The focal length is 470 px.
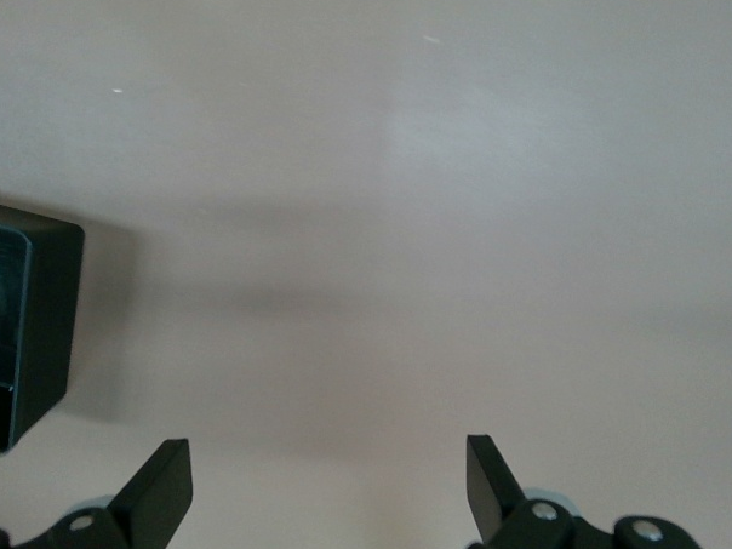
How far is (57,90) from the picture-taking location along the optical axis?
0.493 m

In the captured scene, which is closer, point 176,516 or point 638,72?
point 176,516

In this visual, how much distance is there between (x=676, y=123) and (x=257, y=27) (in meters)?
0.446

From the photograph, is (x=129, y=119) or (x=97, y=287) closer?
(x=129, y=119)

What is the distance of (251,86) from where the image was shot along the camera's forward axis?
48.8cm

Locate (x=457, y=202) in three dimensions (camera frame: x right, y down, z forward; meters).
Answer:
(0.099, -0.078, 0.511)

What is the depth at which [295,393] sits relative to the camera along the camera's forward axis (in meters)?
0.565

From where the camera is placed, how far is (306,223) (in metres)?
0.519

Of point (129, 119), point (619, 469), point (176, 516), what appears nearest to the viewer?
point (176, 516)

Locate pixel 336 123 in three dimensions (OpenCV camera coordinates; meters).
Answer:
(-0.031, -0.160, 0.495)

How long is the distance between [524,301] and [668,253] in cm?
16.5

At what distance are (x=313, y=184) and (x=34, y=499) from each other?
557mm

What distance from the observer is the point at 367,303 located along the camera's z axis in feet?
1.765

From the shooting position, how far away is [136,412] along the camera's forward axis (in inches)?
22.69

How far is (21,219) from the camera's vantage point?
472mm

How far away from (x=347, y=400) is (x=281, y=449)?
0.107 m

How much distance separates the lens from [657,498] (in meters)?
0.584

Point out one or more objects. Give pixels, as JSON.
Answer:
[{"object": "box", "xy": [18, 333]}]
